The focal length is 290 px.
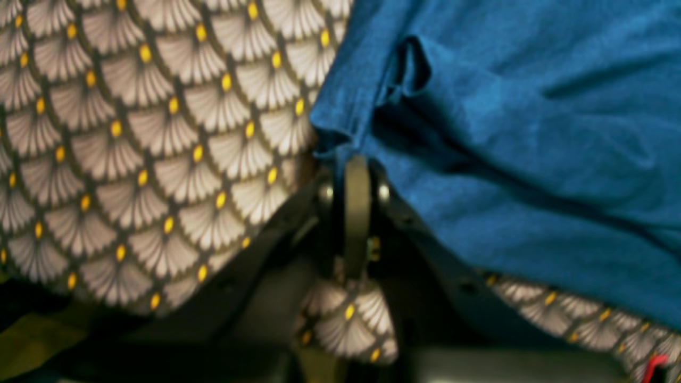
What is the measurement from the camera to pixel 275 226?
0.276 feet

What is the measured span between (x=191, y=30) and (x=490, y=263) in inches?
7.46

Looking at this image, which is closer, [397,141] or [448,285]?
[448,285]

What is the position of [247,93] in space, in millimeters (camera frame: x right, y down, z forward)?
(-50, -52, 147)

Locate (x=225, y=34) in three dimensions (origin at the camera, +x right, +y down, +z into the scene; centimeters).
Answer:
(-6.1, -8.1, 14.5)

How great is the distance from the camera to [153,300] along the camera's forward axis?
5.68 inches

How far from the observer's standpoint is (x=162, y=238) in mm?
144

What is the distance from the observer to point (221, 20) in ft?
0.474

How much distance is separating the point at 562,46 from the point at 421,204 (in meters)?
0.113

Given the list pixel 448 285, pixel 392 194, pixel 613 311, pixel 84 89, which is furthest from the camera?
pixel 613 311

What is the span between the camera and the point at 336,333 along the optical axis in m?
0.153

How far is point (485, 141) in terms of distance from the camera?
135 mm

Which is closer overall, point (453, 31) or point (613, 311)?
point (453, 31)

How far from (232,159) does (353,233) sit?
0.084 metres

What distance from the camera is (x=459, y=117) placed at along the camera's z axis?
0.131 meters

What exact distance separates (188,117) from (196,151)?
1.7 cm

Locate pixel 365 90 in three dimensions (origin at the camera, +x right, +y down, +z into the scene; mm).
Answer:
(9, -47, 130)

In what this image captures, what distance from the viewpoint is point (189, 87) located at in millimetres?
144

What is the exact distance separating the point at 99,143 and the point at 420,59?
158 mm

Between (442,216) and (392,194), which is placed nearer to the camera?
(392,194)

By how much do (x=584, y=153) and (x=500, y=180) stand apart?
0.042m

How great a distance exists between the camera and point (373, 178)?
0.103 meters

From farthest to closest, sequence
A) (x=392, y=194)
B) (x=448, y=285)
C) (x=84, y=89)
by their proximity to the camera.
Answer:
(x=84, y=89) > (x=392, y=194) > (x=448, y=285)
